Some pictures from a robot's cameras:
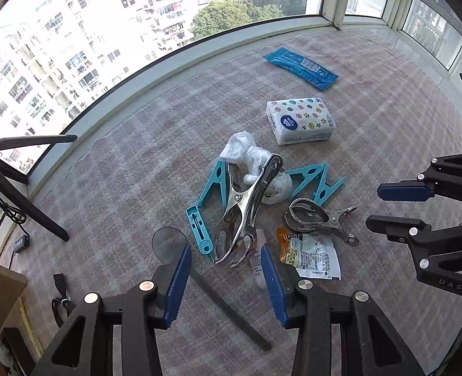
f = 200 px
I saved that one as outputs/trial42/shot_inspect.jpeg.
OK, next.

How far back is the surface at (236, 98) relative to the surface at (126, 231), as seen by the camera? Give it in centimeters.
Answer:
5.9
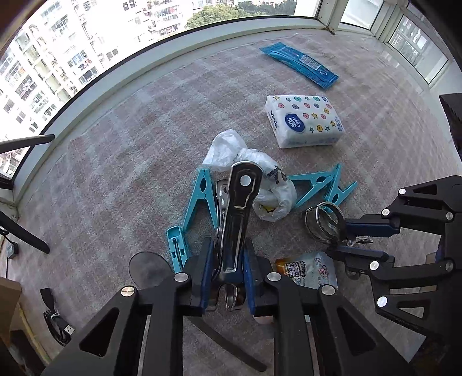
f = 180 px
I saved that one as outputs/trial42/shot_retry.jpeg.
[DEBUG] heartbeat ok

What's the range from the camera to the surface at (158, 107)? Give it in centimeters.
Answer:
17.9
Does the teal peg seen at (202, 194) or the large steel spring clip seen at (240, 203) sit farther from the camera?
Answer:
teal peg
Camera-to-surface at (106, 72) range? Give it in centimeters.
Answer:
17.1
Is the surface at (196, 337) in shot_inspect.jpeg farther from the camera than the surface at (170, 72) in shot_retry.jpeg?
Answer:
no
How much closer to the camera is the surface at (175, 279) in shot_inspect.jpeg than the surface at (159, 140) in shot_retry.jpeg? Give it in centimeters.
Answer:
8.8
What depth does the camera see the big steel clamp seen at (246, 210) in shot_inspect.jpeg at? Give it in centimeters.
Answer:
16.2
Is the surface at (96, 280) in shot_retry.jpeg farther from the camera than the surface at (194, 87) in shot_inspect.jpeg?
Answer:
no
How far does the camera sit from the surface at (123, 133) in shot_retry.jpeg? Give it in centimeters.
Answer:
17.0
